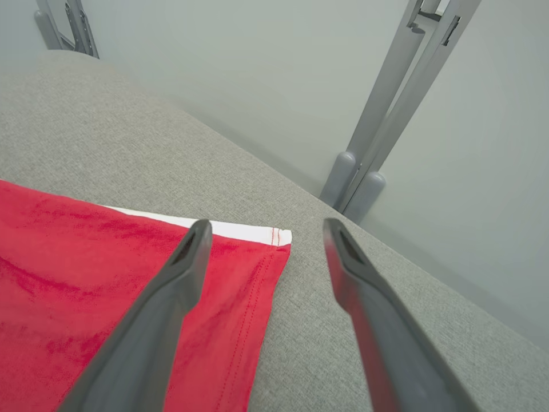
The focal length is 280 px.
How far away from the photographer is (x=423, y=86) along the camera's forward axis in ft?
1.34

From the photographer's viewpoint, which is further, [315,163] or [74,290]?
[315,163]

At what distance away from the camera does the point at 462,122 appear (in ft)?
1.33

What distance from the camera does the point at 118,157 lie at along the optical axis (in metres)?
0.31

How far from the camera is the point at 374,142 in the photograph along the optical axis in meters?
0.50

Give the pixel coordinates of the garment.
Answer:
(33,275)

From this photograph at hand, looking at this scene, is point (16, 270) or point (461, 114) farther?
point (461, 114)

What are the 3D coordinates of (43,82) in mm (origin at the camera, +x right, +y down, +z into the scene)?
(-343, -184, 388)

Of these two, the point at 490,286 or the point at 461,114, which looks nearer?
the point at 461,114

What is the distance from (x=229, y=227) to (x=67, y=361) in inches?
6.13

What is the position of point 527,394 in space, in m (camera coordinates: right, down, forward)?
(0.211, 0.157, 0.236)

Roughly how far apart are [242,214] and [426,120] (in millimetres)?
322

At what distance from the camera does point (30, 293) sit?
196mm

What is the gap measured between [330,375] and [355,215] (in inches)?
16.78

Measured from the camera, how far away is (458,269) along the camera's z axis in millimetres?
536

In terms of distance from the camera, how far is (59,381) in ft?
0.55

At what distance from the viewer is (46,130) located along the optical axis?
31.7cm

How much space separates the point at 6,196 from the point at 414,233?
593 mm
